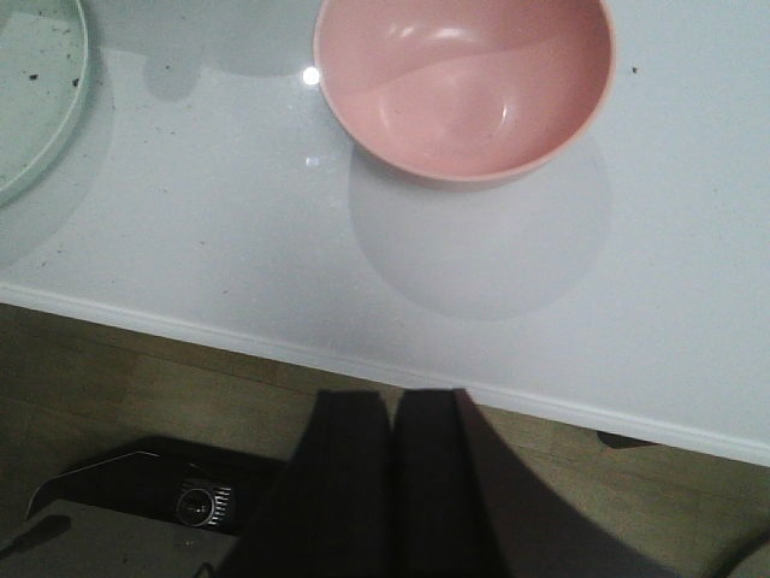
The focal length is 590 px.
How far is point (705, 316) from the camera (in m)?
0.29
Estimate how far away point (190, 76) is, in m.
0.33
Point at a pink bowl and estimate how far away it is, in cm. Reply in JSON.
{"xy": [452, 89], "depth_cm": 31.6}
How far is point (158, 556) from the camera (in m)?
0.80
